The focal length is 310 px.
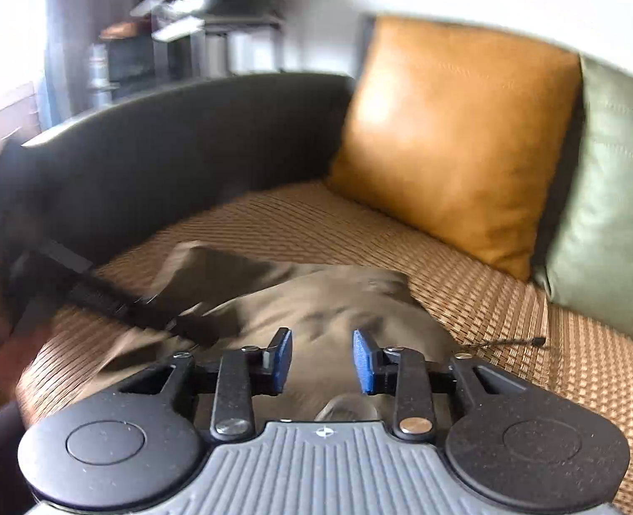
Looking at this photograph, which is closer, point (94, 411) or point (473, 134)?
point (94, 411)

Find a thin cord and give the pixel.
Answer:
(520,341)

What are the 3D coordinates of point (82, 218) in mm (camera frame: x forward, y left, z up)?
(387, 378, 65)

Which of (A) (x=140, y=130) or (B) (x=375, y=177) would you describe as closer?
(A) (x=140, y=130)

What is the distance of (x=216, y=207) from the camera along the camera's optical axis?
57.9 centimetres

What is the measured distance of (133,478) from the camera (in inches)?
1.39

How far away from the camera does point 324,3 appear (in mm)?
711

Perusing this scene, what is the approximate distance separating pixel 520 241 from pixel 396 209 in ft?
0.796

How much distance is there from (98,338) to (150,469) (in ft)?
1.196

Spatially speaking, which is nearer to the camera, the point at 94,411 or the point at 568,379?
the point at 94,411

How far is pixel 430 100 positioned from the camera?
0.464 metres

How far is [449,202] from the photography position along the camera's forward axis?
1.590 ft

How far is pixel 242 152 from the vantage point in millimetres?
583

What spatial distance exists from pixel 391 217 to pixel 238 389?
562 mm

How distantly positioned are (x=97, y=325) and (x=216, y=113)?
0.427 m

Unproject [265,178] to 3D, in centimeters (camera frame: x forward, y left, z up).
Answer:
(64.1, 10.9, 17.0)

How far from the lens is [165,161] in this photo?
48.2cm

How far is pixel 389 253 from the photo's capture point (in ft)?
1.615
